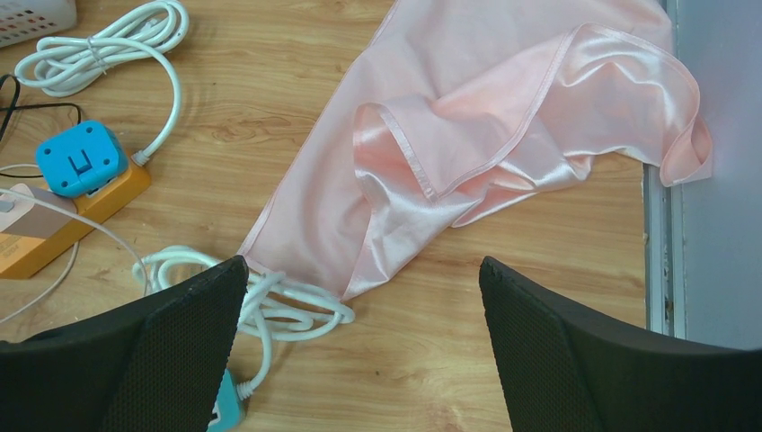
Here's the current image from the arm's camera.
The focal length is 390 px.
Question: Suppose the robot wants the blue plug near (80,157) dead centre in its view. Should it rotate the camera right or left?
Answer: left

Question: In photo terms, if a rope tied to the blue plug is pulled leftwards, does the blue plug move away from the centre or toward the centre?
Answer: away from the centre

